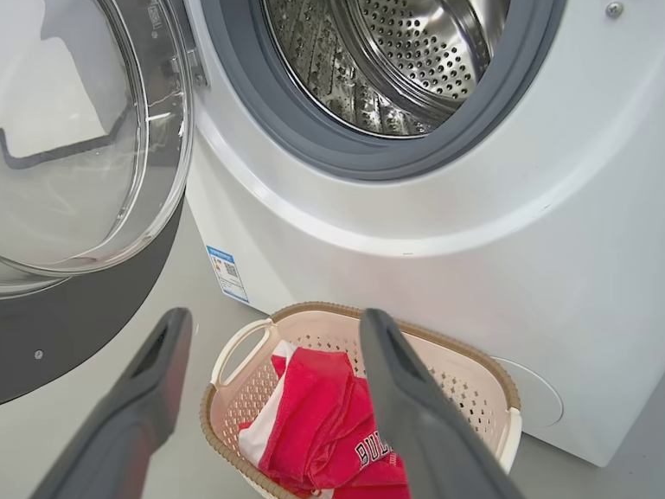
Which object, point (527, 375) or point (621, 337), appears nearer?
point (621, 337)

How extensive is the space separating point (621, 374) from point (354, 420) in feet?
0.745

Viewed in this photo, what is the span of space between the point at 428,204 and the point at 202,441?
0.412 m

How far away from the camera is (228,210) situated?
583mm

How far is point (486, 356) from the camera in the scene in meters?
0.451

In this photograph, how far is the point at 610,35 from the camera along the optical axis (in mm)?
280

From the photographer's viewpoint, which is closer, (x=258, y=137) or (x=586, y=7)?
(x=586, y=7)

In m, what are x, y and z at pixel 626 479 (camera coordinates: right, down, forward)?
(0.297, 0.235, 0.470)

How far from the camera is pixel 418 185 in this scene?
1.365 ft

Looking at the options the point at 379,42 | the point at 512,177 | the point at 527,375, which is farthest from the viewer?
the point at 379,42

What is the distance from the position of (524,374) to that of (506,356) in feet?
0.079

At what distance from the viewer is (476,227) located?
1.319 ft

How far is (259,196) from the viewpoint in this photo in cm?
52.9

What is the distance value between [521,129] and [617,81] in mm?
64

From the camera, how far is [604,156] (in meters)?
0.308

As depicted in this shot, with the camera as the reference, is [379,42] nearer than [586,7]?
No

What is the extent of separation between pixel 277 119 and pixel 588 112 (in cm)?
28.5

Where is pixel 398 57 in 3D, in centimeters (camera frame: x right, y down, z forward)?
(10.0, -29.8, 68.4)

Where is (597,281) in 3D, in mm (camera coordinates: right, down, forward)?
(200, 25, 356)

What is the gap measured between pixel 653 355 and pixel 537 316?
0.083 meters

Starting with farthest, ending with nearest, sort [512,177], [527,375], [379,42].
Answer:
[379,42]
[527,375]
[512,177]

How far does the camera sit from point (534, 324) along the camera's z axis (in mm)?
411

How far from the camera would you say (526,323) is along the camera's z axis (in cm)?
41.5
